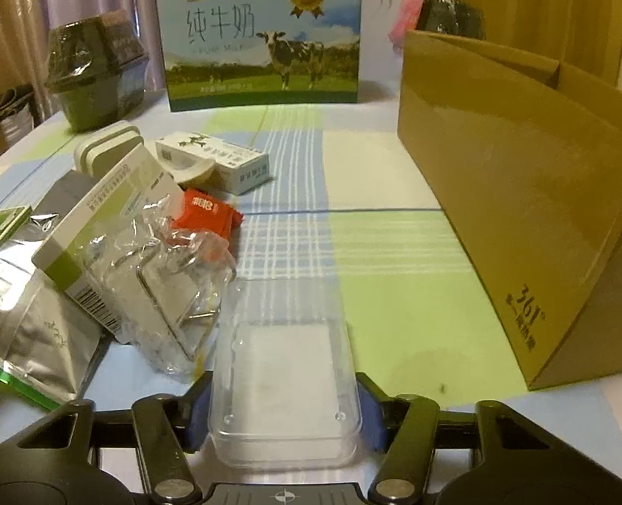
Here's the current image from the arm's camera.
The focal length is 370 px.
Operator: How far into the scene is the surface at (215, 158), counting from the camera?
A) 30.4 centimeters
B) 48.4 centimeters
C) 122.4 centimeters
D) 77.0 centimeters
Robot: A) 30.4 centimeters
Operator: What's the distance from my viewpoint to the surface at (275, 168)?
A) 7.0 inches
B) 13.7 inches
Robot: B) 13.7 inches
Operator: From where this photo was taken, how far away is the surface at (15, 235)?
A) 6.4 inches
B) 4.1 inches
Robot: A) 6.4 inches
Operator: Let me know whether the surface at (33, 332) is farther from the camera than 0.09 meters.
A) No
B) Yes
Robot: B) Yes
